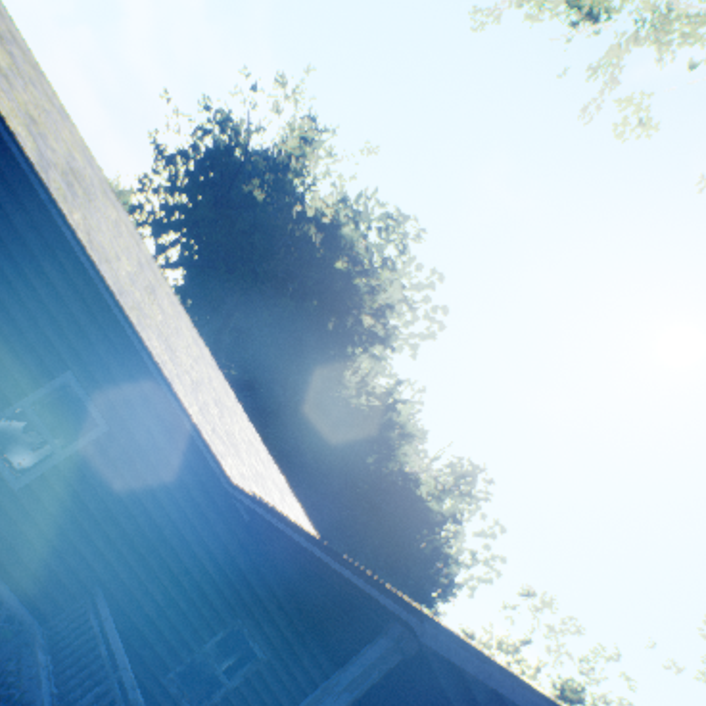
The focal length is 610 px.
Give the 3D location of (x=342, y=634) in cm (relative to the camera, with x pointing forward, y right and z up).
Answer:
(826, -18, -393)

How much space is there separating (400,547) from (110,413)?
3630 cm

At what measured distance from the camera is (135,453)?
29.0ft

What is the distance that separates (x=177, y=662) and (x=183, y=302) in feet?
147

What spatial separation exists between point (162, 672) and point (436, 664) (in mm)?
5793

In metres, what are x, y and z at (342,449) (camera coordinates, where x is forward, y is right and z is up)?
(43.21, -1.03, -6.99)

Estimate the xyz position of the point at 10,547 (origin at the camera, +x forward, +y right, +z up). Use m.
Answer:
(7.93, -4.94, -2.80)

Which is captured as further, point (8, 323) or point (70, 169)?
point (70, 169)

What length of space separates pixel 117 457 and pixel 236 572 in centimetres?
287

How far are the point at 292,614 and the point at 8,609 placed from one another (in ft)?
15.5

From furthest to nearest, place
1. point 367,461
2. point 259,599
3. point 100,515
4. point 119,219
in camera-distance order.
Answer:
1. point 367,461
2. point 119,219
3. point 259,599
4. point 100,515

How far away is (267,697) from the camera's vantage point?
10.2 meters

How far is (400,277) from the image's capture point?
54.4 metres

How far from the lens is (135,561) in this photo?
8.89 m

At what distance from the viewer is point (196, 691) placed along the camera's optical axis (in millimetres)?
19825

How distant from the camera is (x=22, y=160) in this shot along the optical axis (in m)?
6.88

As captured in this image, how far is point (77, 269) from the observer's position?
8341 millimetres

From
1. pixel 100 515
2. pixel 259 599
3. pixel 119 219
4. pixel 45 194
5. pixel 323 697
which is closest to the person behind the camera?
pixel 323 697

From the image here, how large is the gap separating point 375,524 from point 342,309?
15191 millimetres

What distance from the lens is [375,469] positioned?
136 feet

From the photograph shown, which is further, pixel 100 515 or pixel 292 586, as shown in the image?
pixel 292 586

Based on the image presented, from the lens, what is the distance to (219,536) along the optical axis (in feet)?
31.5

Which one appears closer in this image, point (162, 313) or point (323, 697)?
point (323, 697)
